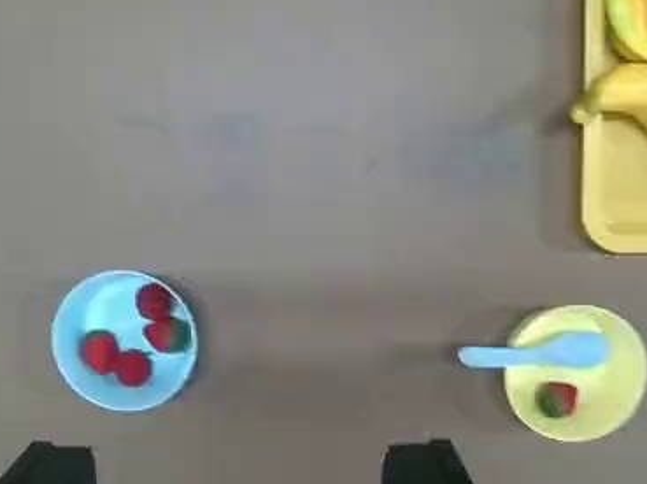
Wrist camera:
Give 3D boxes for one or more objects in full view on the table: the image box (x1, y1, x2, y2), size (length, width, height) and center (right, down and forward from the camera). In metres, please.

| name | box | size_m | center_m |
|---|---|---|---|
| blue bowl | [51, 270, 198, 412] | [0.120, 0.113, 0.043] | [-0.169, 0.082, 0.581] |

